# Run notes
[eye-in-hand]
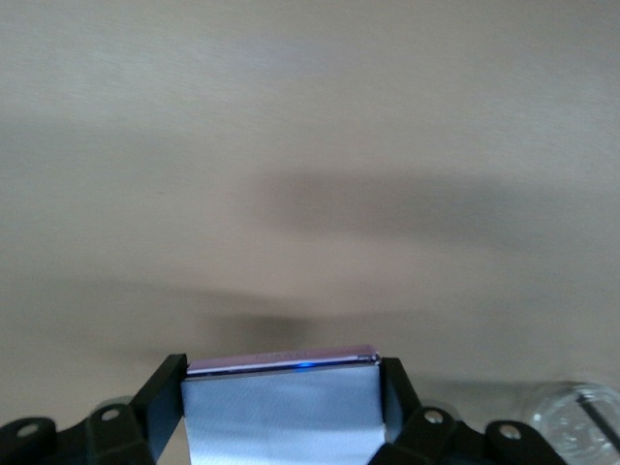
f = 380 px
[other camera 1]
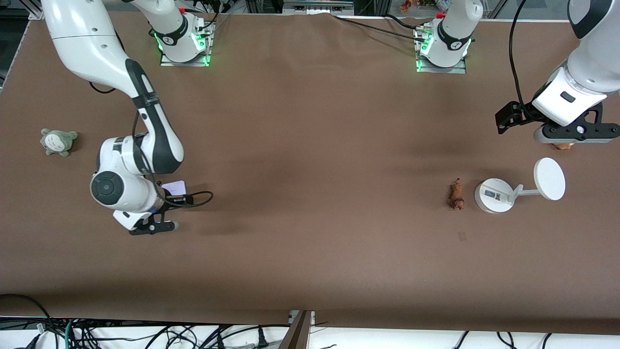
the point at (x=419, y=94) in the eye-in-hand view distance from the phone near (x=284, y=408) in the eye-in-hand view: 0.151 metres
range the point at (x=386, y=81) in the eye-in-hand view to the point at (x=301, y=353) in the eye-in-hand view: 0.130 metres
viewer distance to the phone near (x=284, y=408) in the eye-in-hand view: 0.136 metres
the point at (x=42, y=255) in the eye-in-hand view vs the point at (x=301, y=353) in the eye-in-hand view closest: the point at (x=301, y=353) in the eye-in-hand view
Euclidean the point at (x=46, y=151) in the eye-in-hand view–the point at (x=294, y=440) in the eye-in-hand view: 0.180 metres
